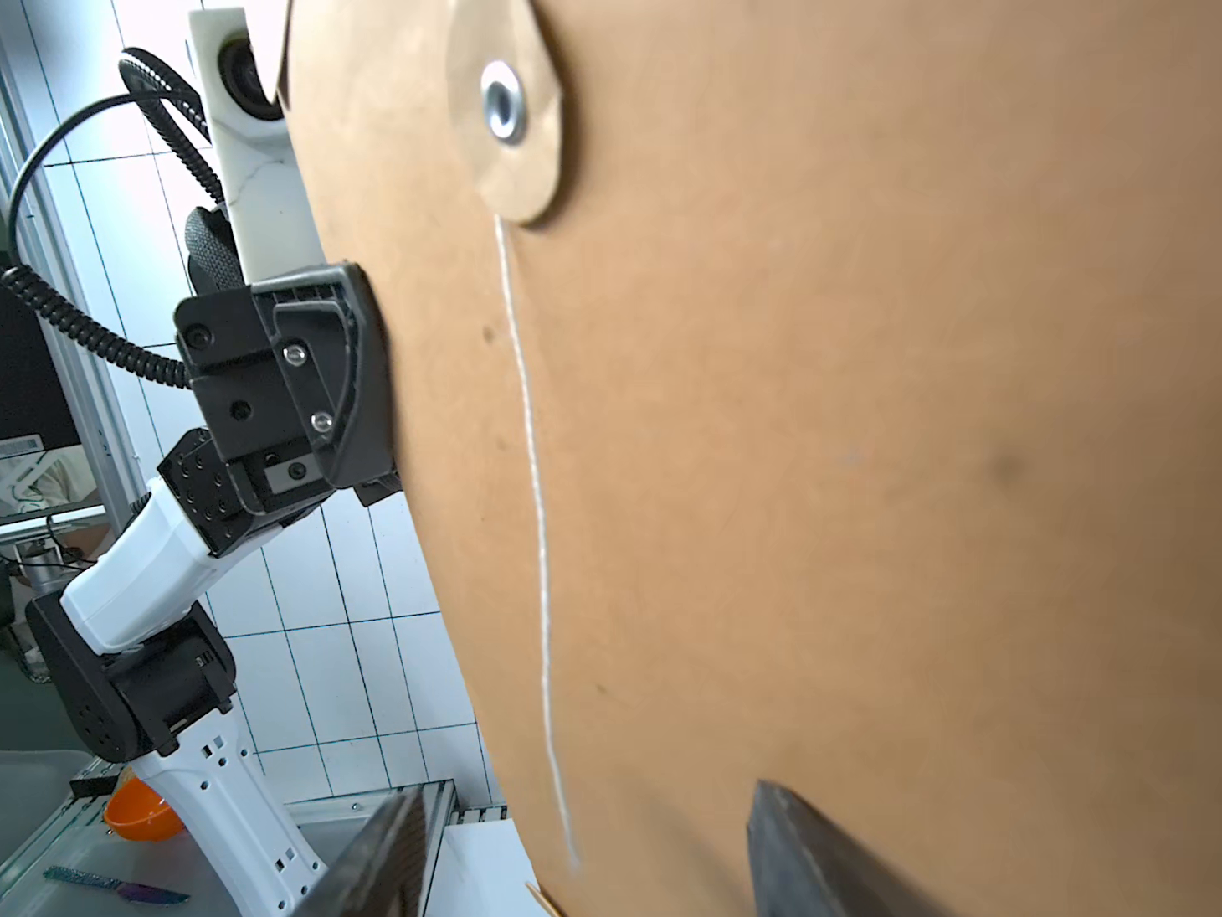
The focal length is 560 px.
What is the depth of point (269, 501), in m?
0.20
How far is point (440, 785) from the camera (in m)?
0.80
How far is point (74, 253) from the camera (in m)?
0.58
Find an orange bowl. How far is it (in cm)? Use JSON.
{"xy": [141, 818], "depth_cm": 73.0}
